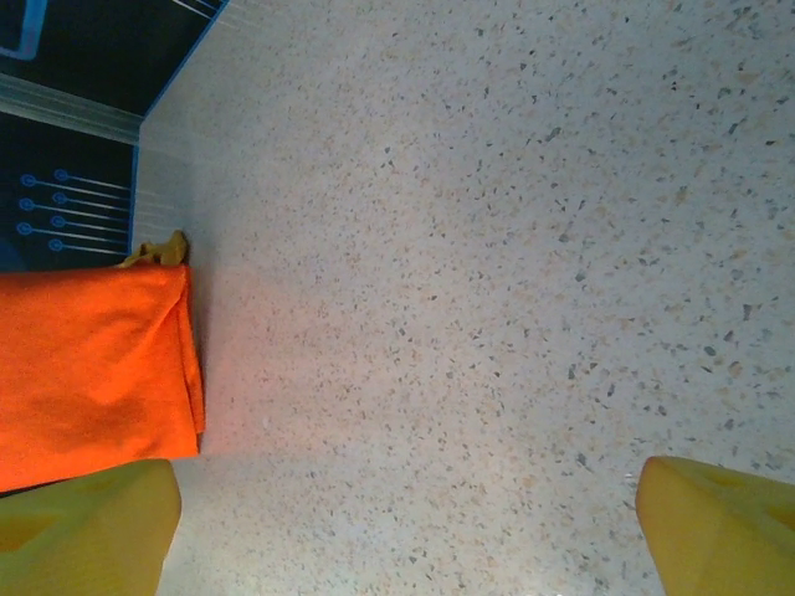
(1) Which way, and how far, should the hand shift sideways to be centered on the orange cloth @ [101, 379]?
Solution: 26.0 cm left or so.
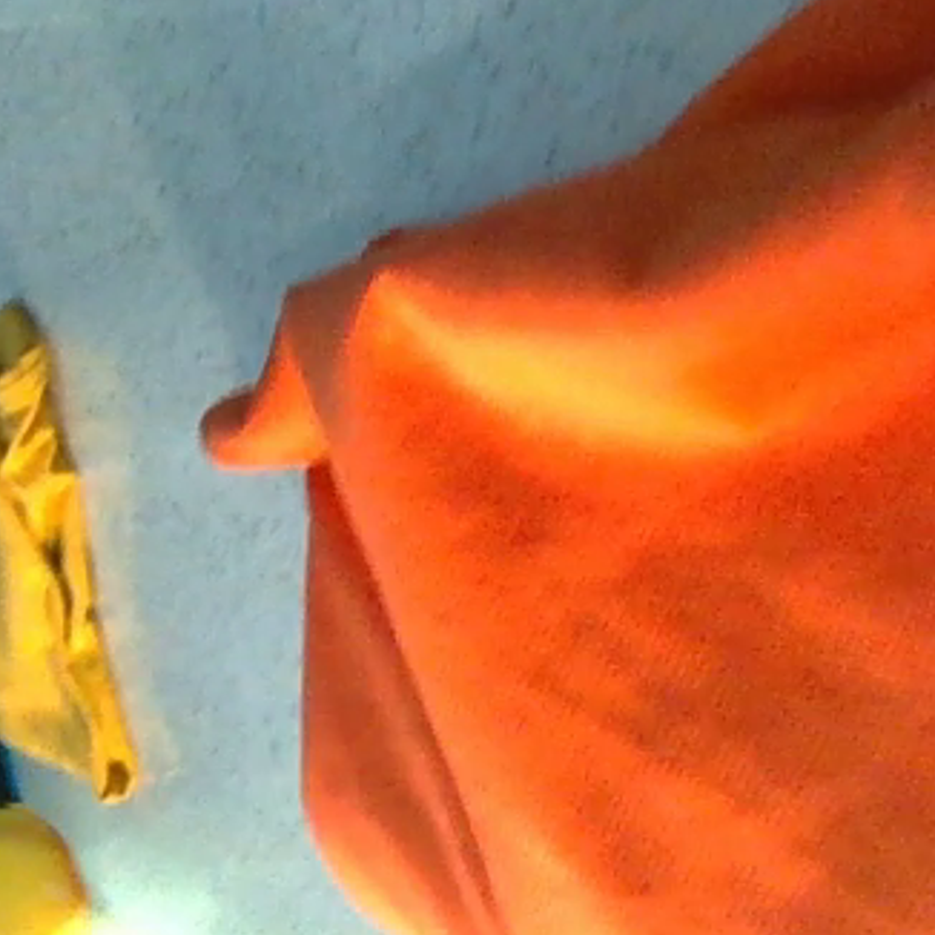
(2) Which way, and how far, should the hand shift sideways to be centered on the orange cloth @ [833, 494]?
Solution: 5.5 cm right or so.
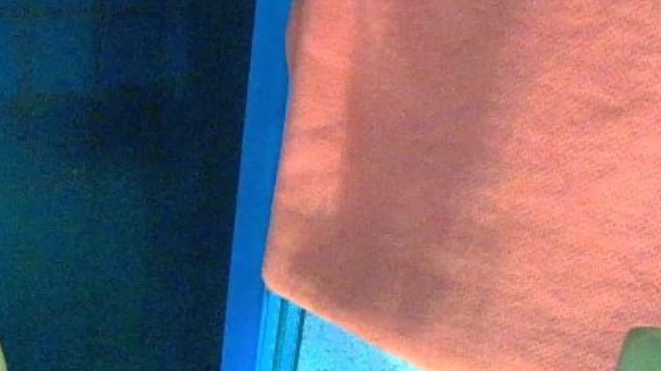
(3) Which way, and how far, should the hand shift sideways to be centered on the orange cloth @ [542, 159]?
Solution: 7.6 cm right or so.
